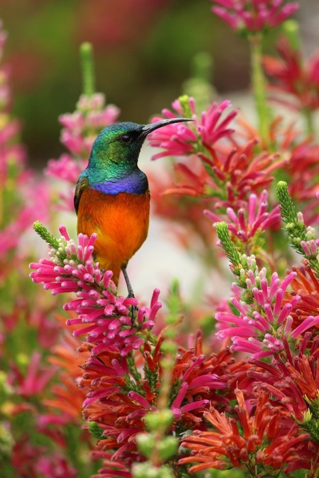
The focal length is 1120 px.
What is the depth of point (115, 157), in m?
0.618
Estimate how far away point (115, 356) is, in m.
0.545
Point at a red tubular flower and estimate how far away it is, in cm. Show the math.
Pixel: (247, 442)
Opposite edges: (186, 447), (306, 433)
Size in the image = √((306 - 186)² + (447 - 433)²) = 121 px
Real size ≈ 5.3 cm
Depth = focal length · real size / size in the image = 1120 · 5.3 / 121 = 49.1 cm
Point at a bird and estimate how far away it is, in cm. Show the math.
Pixel: (116, 195)
Opposite edges: (126, 121), (132, 313)
Size in the image = √((132 - 126)² + (313 - 121)²) = 192 px
Real size ≈ 10.5 cm
Depth = focal length · real size / size in the image = 1120 · 10.5 / 192 = 61.2 cm
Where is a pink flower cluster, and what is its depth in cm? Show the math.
Pixel: (94, 297)
Opposite edges: (50, 249), (139, 346)
Size in the image = √((139 - 50)² + (346 - 249)²) = 132 px
Real size ≈ 6.1 cm
Depth = focal length · real size / size in the image = 1120 · 6.1 / 132 = 51.8 cm
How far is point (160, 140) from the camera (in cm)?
61.2
